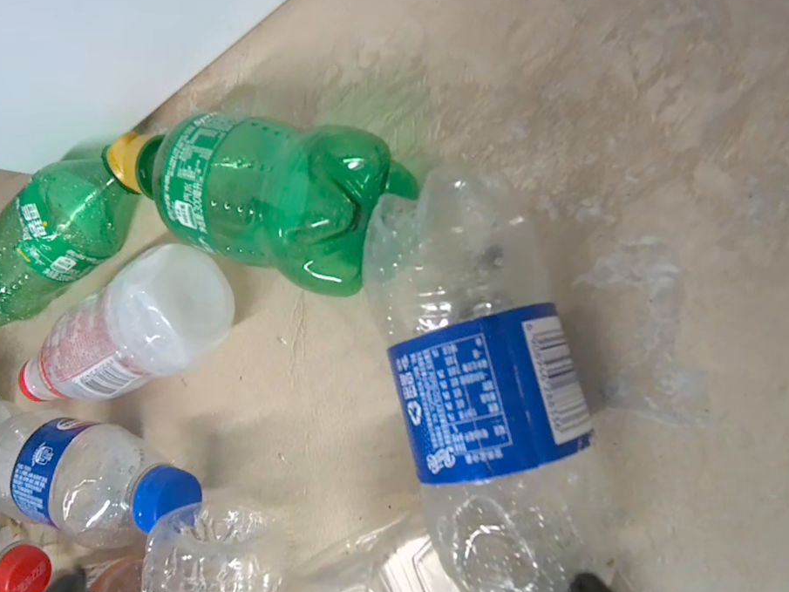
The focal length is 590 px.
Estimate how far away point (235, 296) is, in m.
0.312
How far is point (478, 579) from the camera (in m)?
0.170
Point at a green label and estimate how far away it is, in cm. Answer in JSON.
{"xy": [193, 146], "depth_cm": 24.7}
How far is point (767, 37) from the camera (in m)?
0.177
